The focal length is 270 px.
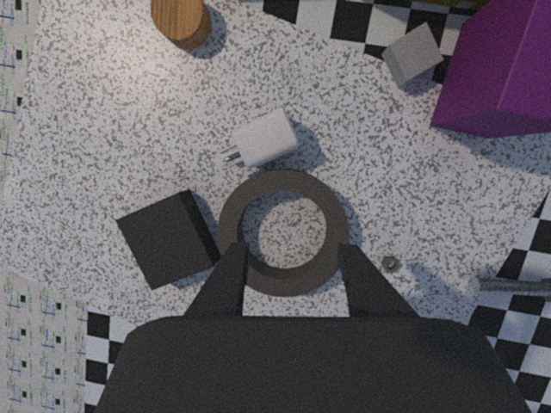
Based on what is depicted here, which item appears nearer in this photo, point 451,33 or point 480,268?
point 451,33

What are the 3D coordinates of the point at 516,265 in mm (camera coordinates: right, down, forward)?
(208, 51, 237)

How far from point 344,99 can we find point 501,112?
0.350 ft

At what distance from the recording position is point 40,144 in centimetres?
25.4

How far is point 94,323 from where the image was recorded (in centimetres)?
28.4

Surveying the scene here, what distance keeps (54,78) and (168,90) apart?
104mm

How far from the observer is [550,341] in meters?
0.25

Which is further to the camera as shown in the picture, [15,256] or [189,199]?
[15,256]

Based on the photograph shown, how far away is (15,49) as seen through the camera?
95.1 centimetres

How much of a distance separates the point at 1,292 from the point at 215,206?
1.44 m

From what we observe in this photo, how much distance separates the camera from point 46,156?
0.26 m

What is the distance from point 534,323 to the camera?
245mm

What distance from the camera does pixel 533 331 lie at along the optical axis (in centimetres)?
24.6

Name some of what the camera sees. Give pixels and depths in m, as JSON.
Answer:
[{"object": "cylinder", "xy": [182, 21], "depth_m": 0.205}, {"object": "charger", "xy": [263, 139], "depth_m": 0.199}, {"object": "nut", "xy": [393, 267], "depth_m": 0.242}, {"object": "box", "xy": [170, 239], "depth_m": 0.232}, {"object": "block", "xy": [411, 55], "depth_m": 0.196}, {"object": "bolt", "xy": [513, 286], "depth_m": 0.226}]

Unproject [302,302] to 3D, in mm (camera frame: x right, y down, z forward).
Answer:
(26, 91, 259)

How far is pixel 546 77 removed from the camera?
0.463ft

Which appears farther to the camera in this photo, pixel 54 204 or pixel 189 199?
pixel 54 204

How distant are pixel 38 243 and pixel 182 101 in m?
0.20
